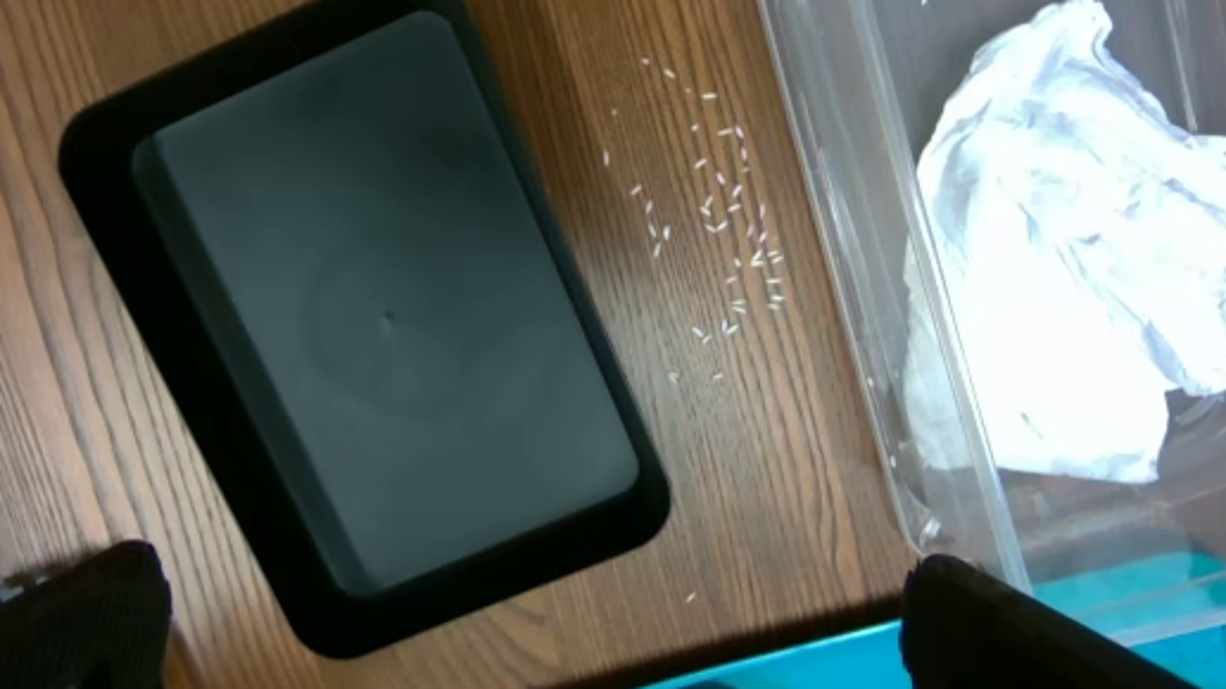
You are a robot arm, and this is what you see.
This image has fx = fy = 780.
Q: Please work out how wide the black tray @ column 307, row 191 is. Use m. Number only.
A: 0.192
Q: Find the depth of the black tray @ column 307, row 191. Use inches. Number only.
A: 14.3
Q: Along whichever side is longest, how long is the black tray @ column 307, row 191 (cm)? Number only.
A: 28.5
